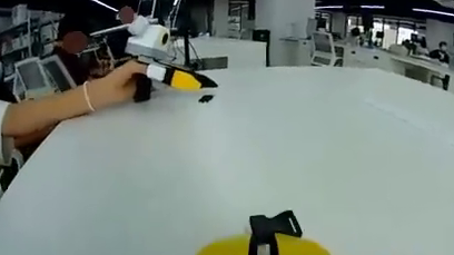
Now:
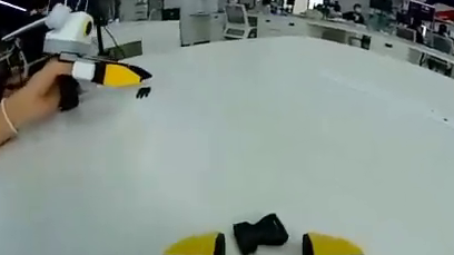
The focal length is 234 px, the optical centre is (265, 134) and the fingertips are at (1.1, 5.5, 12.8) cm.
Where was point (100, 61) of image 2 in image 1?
[172, 67]
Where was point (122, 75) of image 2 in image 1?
[186, 80]
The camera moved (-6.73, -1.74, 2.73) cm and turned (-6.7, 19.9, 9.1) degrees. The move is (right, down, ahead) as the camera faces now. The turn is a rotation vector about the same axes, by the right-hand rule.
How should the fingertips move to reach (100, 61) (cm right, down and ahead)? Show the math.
Same point in image 1: (172, 67)
Lens distortion: too large to triangulate
Depth ≈ 21.7 cm
Right of the camera ≈ -19.5 cm
Down from the camera ≈ -8.7 cm
From the fingertips = (right, down, depth) - fingertips = (-19.5, -8.7, 21.7) - (1.1, 5.5, 12.8) = (-20.6, -14.2, 8.9) cm
Between the fingers? no
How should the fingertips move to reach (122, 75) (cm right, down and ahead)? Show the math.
Same point in image 1: (186, 80)
Lens distortion: too large to triangulate
Depth ≈ 23.4 cm
Right of the camera ≈ -16.9 cm
Down from the camera ≈ -7.1 cm
From the fingertips = (right, down, depth) - fingertips = (-16.9, -7.1, 23.4) - (1.1, 5.5, 12.8) = (-18.0, -12.6, 10.6) cm
Between the fingers? no
